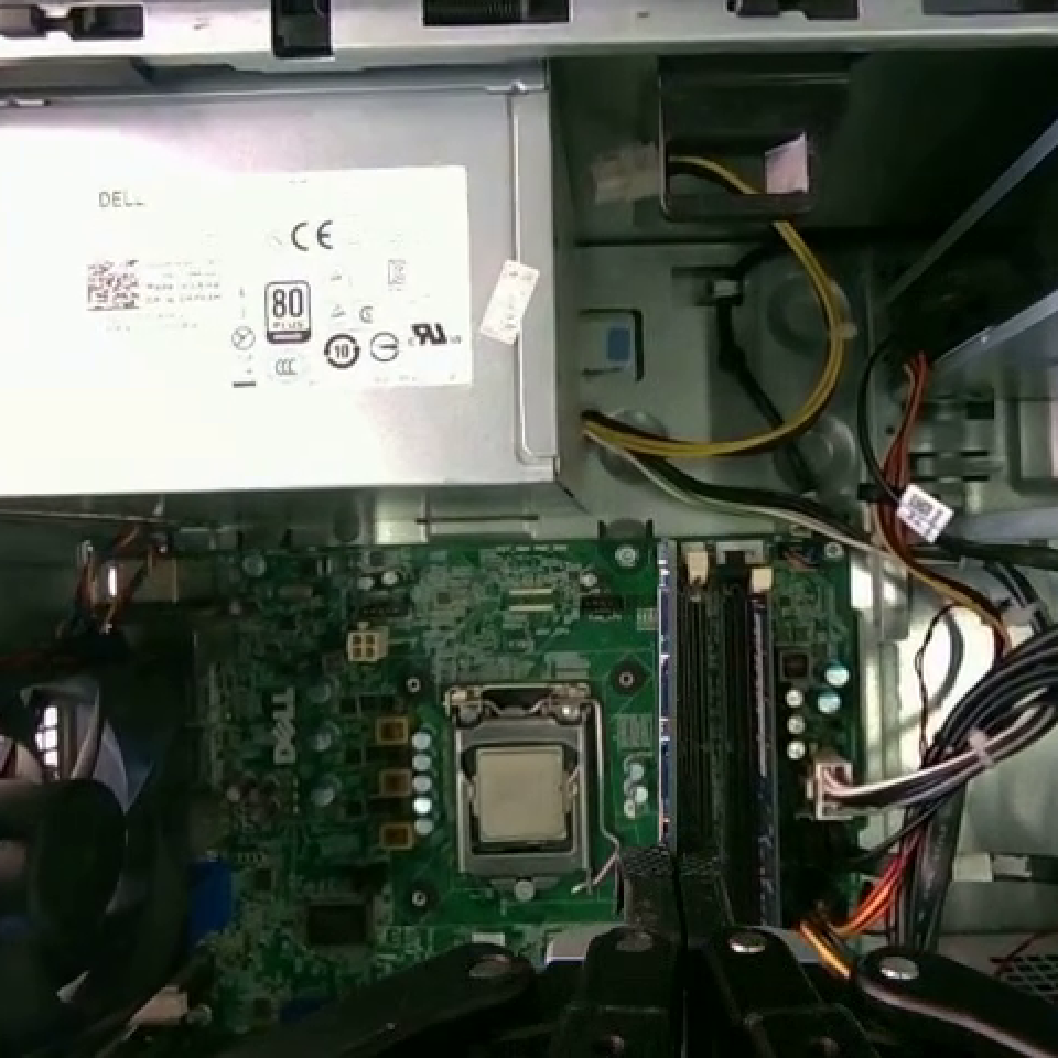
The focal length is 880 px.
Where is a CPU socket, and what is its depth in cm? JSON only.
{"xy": [519, 732], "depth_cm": 30.2}
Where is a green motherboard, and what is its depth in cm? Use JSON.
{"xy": [435, 728], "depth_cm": 30.5}
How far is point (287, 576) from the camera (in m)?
0.308
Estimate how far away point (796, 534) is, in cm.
30.6
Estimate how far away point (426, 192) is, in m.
0.168
